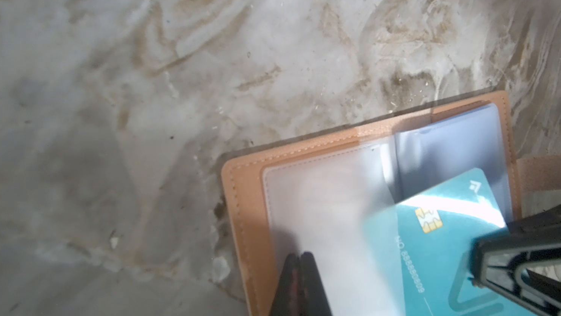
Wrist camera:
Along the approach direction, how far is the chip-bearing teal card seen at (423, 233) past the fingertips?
Roughly 1.7 centimeters.

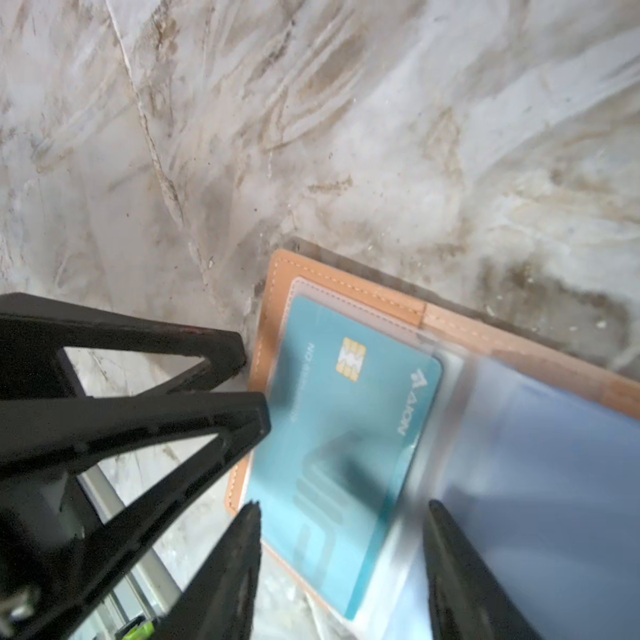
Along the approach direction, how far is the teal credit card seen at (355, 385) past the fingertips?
Roughly 2.7 centimeters.

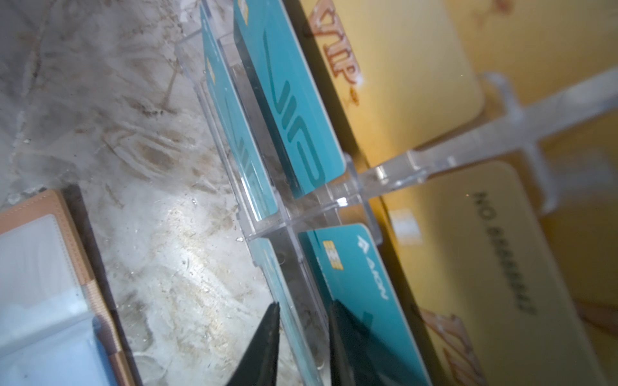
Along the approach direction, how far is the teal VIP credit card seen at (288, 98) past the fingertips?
Roughly 2.2 centimeters.

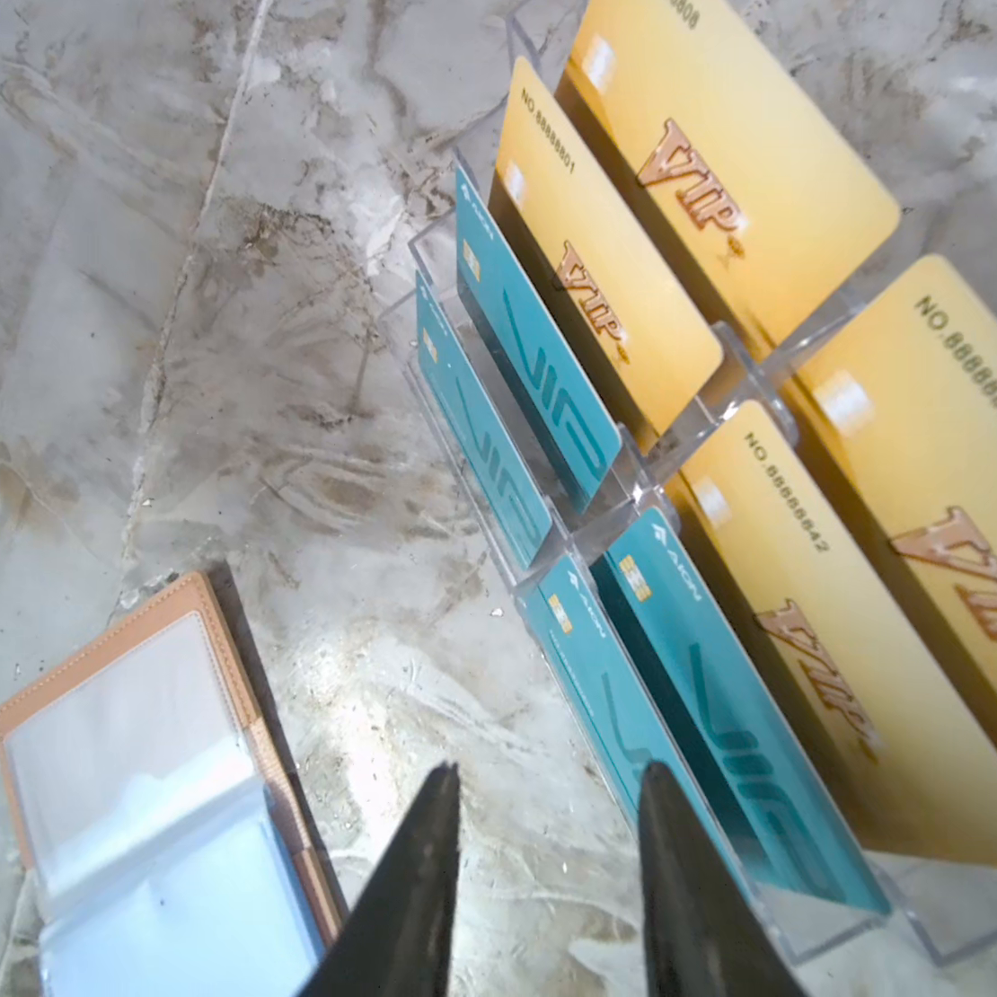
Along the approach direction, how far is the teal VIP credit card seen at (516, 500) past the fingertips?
Roughly 9.4 centimeters.

